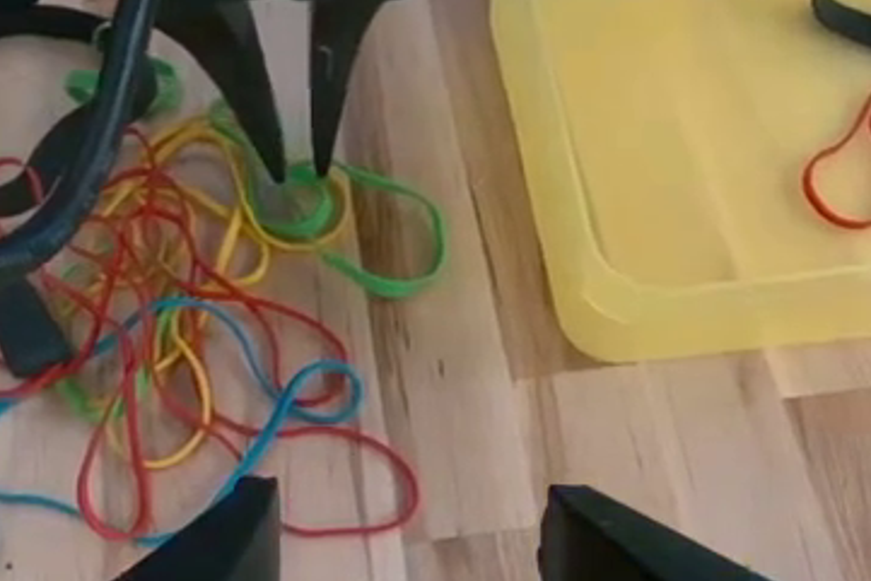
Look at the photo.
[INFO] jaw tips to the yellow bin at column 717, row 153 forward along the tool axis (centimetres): 20.7
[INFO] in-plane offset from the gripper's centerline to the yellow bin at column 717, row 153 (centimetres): right: 12.9 and up: 3.0
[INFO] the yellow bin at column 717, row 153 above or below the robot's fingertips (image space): above
